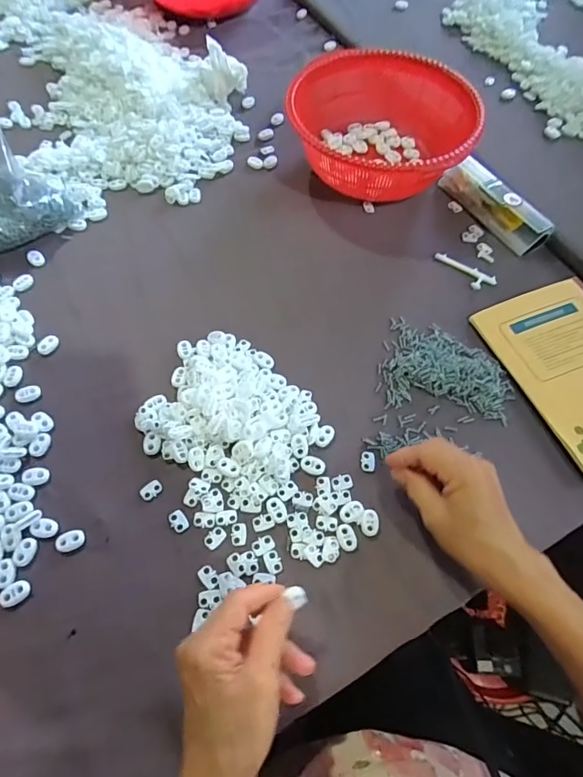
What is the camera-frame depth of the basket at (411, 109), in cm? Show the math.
Opposite edges: (285, 113), (484, 113)
Real size across the line of sight ≈ 25.4 cm
Apparent size = 484 − 285 = 199 px
Focal length ≈ 470 px
Depth = focal length × real size ÷ apparent size = 470 × 25.4 ÷ 199 = 60.0 cm
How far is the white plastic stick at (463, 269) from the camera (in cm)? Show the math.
Opposite edges: (434, 255), (496, 285)
Real size across the line of sight ≈ 8.1 cm
Apparent size = √((496 − 434)² + (285 − 255)²) = 69 px
Depth = focal length × real size ÷ apparent size = 470 × 8.1 ÷ 69 = 55.2 cm
